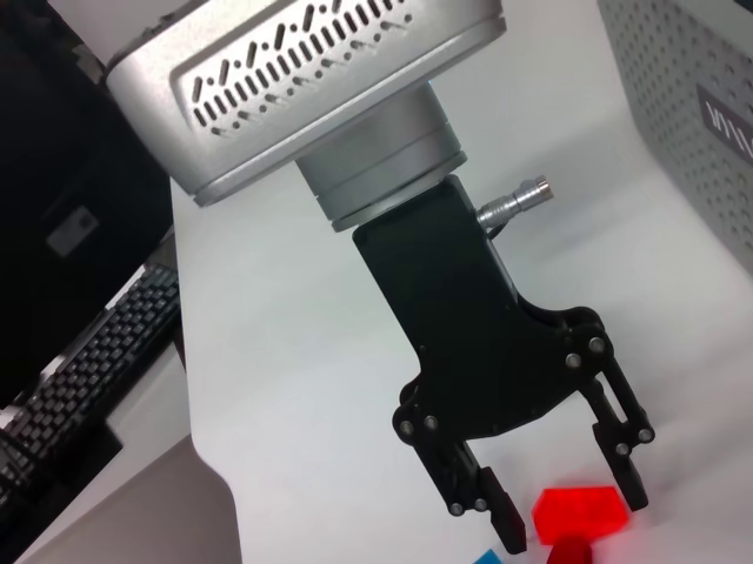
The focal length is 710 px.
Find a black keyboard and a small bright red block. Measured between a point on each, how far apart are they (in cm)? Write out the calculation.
Black keyboard: pixel (48, 440), depth ≈ 80.3 cm
Small bright red block: pixel (590, 514), depth ≈ 29.3 cm
Offset in the image plane ≈ 46.4 cm
Depth offset = 80.3 - 29.3 = 51.0 cm
Distance = √(offset in the image plane² + depth offset²) = √(46.4² + 51.0²) = 68.9 cm
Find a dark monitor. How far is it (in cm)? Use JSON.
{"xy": [85, 194], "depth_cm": 72.1}
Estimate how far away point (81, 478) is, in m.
0.771
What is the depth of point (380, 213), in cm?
20.6
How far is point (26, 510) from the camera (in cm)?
76.8
